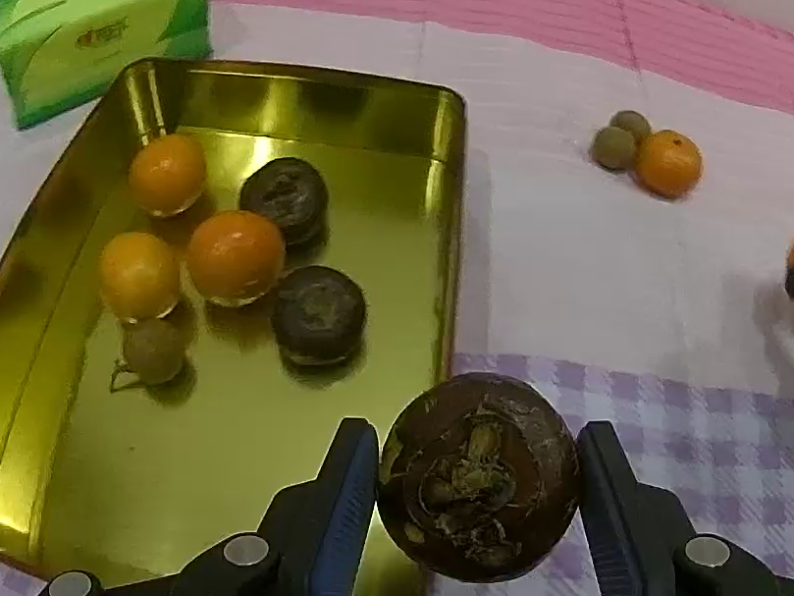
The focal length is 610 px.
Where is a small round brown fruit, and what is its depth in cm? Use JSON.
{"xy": [479, 465], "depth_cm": 10.4}
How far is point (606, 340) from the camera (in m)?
0.266
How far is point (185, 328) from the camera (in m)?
0.232
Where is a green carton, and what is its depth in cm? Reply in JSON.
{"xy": [80, 19], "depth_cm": 25.8}
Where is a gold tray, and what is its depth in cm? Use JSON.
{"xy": [48, 470], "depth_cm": 18.3}
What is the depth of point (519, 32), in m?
0.405
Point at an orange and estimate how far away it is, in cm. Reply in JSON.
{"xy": [234, 248], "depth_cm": 21.8}
